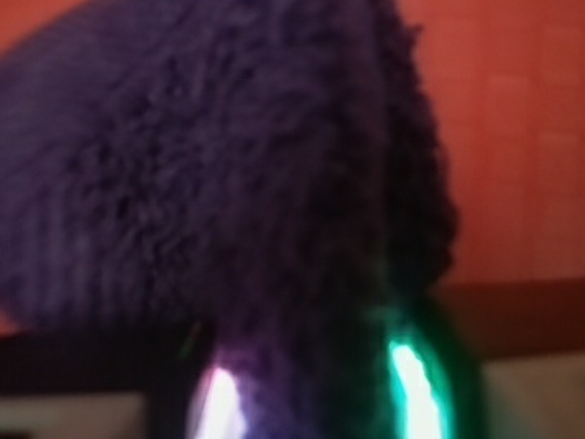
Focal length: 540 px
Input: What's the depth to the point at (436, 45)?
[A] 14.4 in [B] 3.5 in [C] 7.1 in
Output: B
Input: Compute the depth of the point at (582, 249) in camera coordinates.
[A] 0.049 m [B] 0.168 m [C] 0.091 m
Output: C
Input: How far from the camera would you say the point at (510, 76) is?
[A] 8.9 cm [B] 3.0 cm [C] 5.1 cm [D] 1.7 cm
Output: A
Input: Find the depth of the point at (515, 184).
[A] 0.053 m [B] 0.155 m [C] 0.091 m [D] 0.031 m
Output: C
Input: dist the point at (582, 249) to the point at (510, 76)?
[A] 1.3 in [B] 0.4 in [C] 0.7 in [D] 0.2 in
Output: A
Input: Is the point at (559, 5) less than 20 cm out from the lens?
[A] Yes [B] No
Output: A
